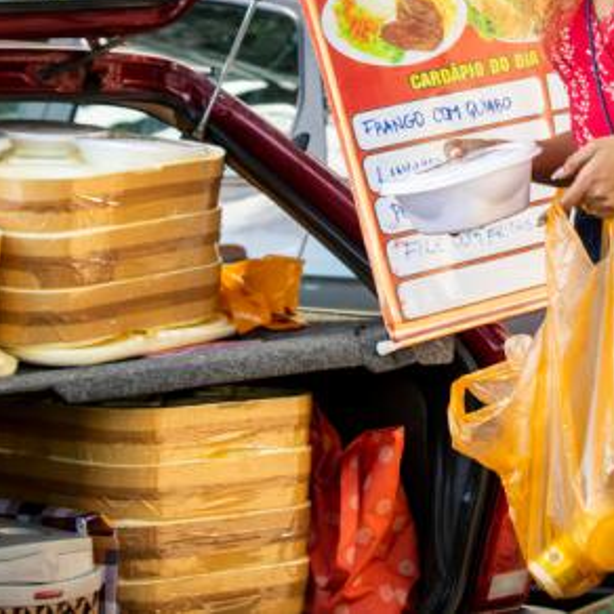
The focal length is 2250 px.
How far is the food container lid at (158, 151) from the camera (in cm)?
395.9
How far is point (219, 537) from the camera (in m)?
3.71
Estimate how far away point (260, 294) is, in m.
4.08
